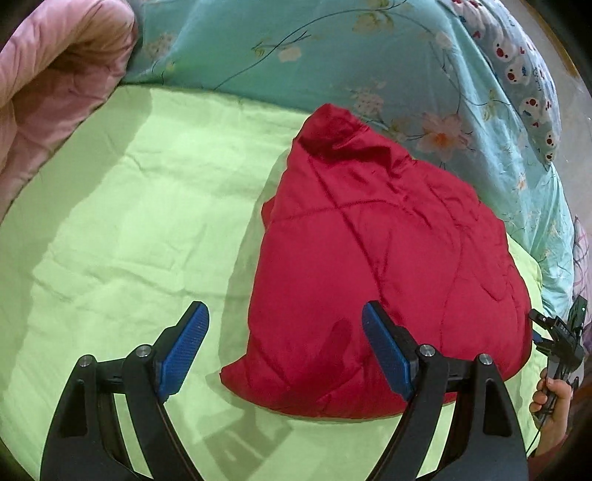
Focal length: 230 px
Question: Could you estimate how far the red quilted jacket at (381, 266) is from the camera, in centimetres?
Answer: 15.1 cm.

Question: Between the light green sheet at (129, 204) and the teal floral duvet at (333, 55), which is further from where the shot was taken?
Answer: I think the teal floral duvet.

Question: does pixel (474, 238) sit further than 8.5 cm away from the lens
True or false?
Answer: True

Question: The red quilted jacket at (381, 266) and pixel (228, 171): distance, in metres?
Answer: approx 0.199 m

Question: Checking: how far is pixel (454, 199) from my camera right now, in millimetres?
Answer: Close to 219 mm.

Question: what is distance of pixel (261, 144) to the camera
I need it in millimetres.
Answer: Somewhere near 291 mm.

